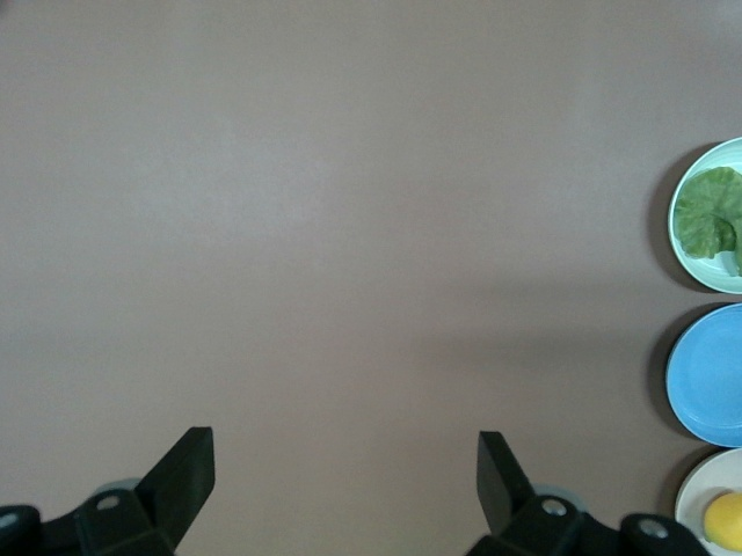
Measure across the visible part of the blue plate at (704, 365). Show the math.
Real span ~ 16.9 cm
Opposite edges: (704, 316), (704, 439)
Apparent span = 439 - 316 = 123 px
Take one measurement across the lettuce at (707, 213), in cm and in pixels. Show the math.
Real span ~ 11.2 cm
Opposite edges: (707, 170), (707, 257)
Apparent span = 257 - 170 = 87 px
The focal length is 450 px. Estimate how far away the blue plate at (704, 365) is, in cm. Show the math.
Distance from the camera = focal length * real span / apparent span = 450 * 16.9 / 123 = 61.8 cm
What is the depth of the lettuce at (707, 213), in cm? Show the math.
Distance from the camera = focal length * real span / apparent span = 450 * 11.2 / 87 = 57.9 cm
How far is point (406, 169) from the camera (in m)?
0.589
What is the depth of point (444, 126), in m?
0.582
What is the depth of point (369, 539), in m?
0.651
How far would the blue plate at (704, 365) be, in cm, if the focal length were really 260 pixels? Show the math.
Distance from the camera = focal length * real span / apparent span = 260 * 16.9 / 123 = 35.7 cm
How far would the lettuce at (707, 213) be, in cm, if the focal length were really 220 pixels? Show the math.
Distance from the camera = focal length * real span / apparent span = 220 * 11.2 / 87 = 28.3 cm
